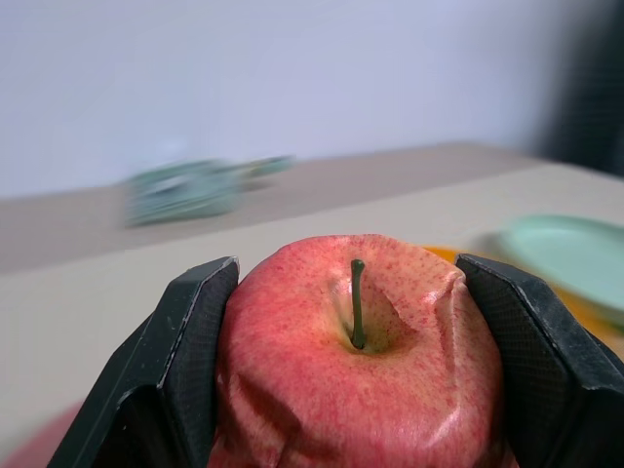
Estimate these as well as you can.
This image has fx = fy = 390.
Please compute the straight-line distance between point (483, 284) and the apple seen at (356, 376). (in mm)
Answer:
36 mm
Is point (486, 246) nearer to the camera than the apple seen at (356, 376), or the other way round?
Answer:
The apple seen at (356, 376)
How far is it from point (486, 246) over to point (188, 301)? (in mm)
Answer:
381 mm
Is the distance from the camera to point (188, 301) smaller than the distance from the camera to point (358, 264)?
Answer:
Yes
Estimate the distance from the camera to point (444, 393). (in mm)
Answer:
64 mm
Point (444, 393) from point (518, 357), distance? (in mm)
Answer:
16 mm
how far between point (358, 264) and point (330, 257)
(in mm)
Answer:
7 mm
